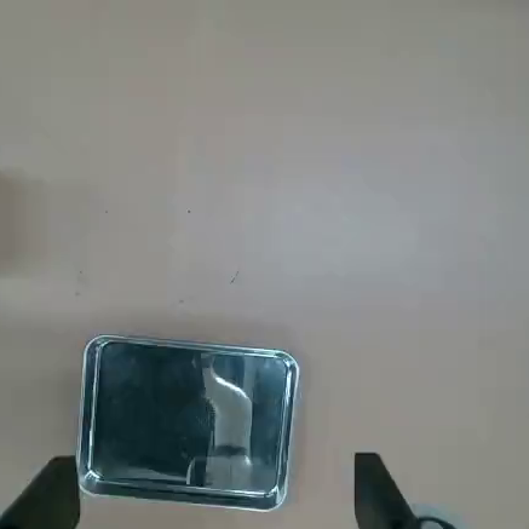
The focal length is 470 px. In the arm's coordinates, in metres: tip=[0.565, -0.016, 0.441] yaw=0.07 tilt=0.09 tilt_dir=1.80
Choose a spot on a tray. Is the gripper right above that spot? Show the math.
Tray: at (190, 418)
Spot straight below the gripper: (245, 327)
Error right in the image ≈ -0.070 m
Error up in the image ≈ -0.112 m
Image right, in the arm's axes = (cos(yaw), sin(yaw)) = (cos(0.07), sin(0.07)) = (0.998, 0.070)
Image up, in the arm's axes = (-sin(yaw), cos(yaw)) = (-0.070, 0.998)
Move = error right × image right + error up × image up = -0.070 × (0.998, 0.070) + (-0.112) × (-0.070, 0.998) = (-0.062, -0.117) m
Target = tip + move = (0.565, -0.016) + (-0.062, -0.117) = (0.503, -0.133) m
Length of the move = √((-0.062)² + (-0.117)²) = 0.132 m
Lined up (within 0.02 m)? 0.132 ≥ 0.02, so no
